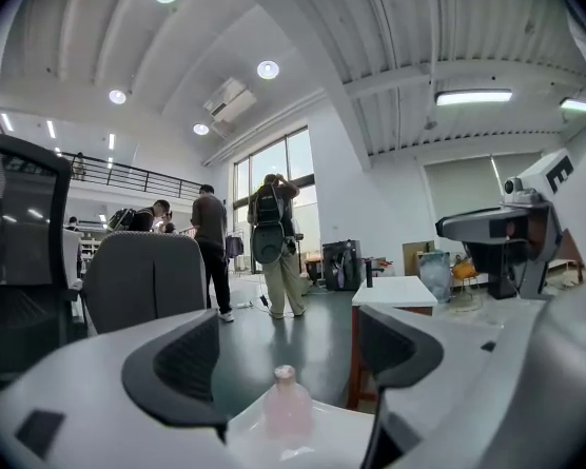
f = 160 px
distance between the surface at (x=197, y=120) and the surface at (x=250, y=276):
19.7 feet
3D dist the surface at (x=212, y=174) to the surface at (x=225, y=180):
3.4 feet
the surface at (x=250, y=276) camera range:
15.7 feet
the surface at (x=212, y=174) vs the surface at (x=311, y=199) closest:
the surface at (x=311, y=199)
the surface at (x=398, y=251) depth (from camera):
9.5 feet
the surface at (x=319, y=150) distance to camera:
12.6 feet
